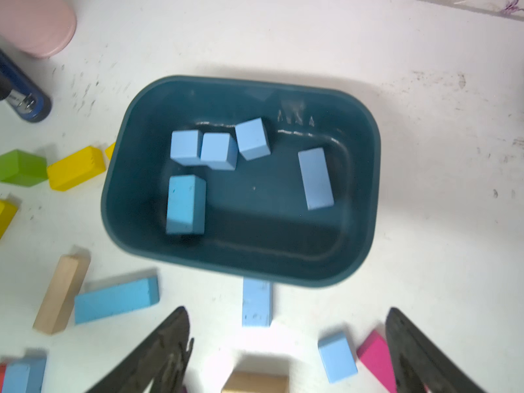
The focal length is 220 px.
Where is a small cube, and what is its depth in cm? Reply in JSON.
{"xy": [252, 137], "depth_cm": 24.1}
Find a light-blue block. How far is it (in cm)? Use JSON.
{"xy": [125, 298], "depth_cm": 23.7}
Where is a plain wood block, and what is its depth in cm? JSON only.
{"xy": [68, 277], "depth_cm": 24.6}
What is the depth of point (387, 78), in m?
0.276
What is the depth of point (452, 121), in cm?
26.0
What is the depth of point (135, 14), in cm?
32.5
